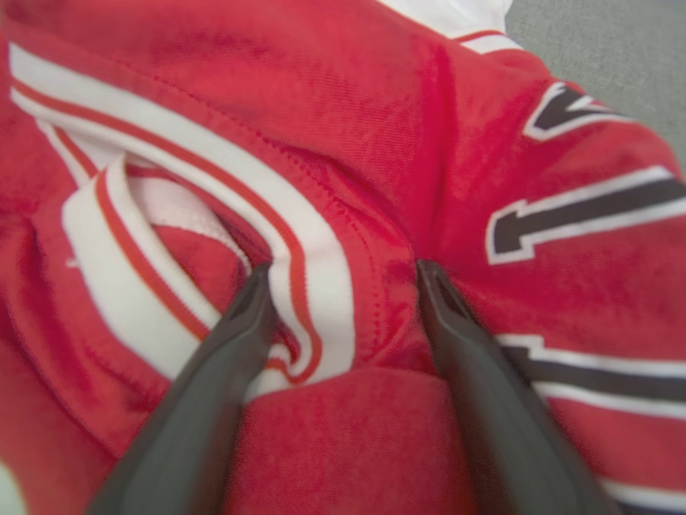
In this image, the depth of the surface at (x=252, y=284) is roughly 8.9 cm.
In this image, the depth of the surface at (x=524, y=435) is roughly 5.6 cm.
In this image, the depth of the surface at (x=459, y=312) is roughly 8.0 cm.
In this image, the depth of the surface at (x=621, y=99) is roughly 12.2 cm.
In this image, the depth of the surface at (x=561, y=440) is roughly 5.6 cm.
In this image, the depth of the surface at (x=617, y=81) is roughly 12.6 cm.
